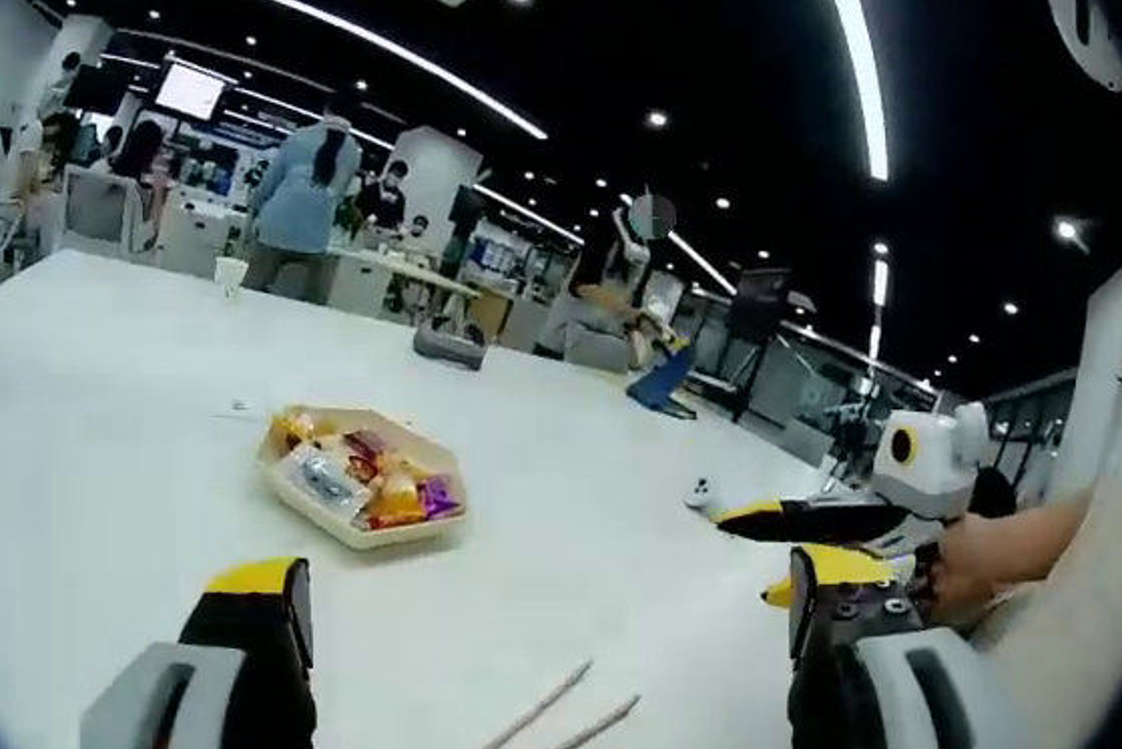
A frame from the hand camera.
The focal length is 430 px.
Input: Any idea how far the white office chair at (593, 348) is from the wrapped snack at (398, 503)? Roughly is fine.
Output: 149 cm.
